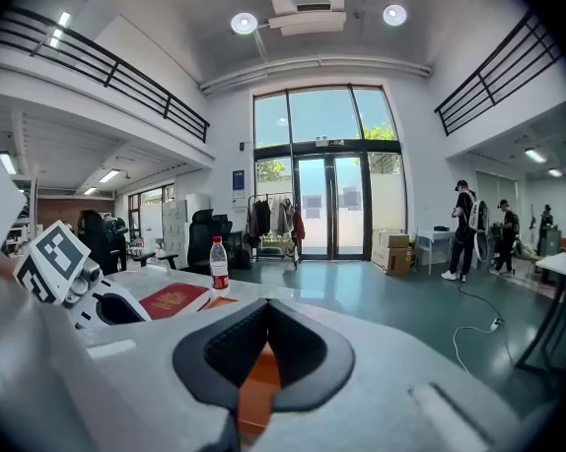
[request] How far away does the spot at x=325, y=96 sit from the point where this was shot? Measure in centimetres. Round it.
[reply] 308 centimetres
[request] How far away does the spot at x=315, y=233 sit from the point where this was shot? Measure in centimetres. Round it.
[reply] 332 centimetres
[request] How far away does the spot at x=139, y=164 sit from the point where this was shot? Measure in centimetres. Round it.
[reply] 281 centimetres
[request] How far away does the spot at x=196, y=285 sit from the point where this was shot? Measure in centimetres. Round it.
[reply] 58 centimetres
